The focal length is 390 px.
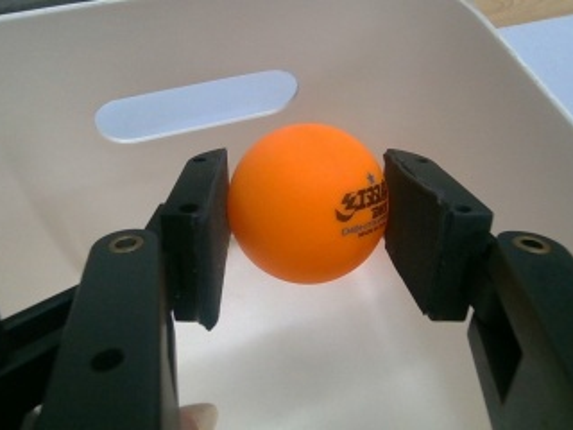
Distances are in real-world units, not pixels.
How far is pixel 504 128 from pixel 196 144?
12.2 cm

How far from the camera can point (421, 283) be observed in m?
0.090

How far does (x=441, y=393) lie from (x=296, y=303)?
0.090 metres

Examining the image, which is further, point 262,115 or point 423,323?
point 423,323

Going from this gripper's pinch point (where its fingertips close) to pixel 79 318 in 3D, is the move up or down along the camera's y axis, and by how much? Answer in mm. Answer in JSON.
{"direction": "down", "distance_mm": 20}

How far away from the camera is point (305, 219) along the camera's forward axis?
0.092m

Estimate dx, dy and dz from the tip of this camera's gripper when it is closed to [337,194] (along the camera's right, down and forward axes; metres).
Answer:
(0.009, 0.000, -0.015)

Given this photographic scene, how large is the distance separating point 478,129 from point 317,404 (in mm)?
150

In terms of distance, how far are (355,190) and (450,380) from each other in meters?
0.167

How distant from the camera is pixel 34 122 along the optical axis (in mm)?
135

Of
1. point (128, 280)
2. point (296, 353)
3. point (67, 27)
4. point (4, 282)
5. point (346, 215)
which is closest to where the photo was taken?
point (128, 280)

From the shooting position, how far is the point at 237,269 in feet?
0.753

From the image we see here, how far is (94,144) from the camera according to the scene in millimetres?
155

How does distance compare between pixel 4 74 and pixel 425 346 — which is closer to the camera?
pixel 4 74

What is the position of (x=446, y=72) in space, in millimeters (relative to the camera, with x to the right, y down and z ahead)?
(57, -50, 138)

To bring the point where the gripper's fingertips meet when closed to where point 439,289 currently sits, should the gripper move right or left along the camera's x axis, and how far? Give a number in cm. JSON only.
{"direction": "right", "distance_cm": 3.1}

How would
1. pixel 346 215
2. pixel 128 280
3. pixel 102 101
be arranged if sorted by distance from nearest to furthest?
pixel 128 280 → pixel 346 215 → pixel 102 101

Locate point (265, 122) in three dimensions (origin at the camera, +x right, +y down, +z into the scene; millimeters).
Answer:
(-10, -43, 180)

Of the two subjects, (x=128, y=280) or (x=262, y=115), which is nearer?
(x=128, y=280)

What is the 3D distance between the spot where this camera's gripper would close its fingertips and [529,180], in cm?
7.3

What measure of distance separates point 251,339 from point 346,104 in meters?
0.131

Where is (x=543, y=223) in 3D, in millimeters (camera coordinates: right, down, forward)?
(78, 2, 119)

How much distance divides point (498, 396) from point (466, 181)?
0.306ft

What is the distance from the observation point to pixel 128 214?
0.644ft

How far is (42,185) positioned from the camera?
157 mm

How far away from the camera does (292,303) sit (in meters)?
0.222

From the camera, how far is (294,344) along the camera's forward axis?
21.2cm
